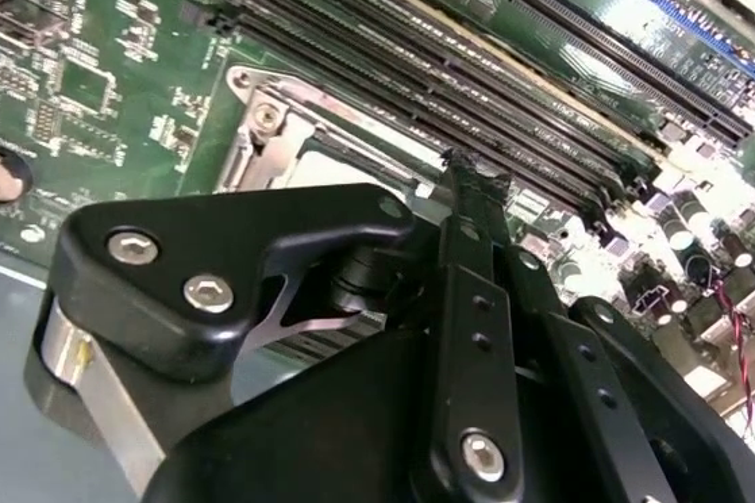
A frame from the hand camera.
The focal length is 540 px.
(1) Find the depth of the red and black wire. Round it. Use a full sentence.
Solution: From where the picture was taken, the red and black wire is about 19 centimetres away.
